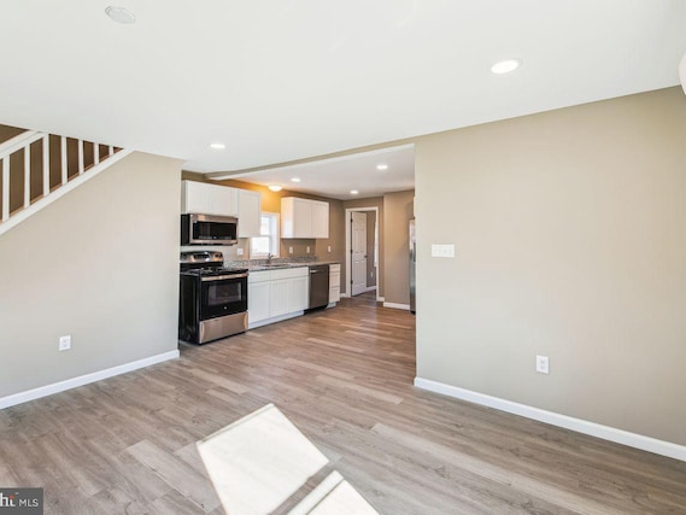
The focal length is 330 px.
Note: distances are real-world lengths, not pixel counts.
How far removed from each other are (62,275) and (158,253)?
874mm

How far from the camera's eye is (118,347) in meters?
3.37

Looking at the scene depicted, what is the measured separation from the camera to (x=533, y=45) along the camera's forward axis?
163 centimetres

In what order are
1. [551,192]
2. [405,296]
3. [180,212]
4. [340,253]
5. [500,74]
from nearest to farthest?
1. [500,74]
2. [551,192]
3. [180,212]
4. [405,296]
5. [340,253]

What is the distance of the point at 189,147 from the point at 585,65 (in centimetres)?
337

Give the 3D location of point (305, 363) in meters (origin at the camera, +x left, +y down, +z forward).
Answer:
(0.41, 1.17, 3.60)

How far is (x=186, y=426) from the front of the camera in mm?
2388

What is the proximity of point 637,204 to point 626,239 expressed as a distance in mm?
232

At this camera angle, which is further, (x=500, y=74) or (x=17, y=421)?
(x=17, y=421)

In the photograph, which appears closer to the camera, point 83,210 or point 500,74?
point 500,74

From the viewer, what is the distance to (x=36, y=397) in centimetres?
282

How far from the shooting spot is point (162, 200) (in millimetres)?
3706

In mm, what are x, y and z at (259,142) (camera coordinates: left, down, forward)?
(837, -1156, 3318)

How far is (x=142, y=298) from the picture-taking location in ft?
11.7

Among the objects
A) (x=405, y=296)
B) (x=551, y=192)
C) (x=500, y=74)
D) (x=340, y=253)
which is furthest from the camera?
(x=340, y=253)

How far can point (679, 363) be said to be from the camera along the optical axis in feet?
6.58

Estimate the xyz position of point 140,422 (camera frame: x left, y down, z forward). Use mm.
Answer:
(1492, 1219, 2431)

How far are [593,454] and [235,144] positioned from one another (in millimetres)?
3836

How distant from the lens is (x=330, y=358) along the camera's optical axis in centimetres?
374

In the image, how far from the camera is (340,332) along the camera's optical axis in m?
4.82

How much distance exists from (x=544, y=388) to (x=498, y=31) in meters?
2.36

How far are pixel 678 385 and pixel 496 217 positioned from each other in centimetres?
153

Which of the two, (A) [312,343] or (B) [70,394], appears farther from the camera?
(A) [312,343]
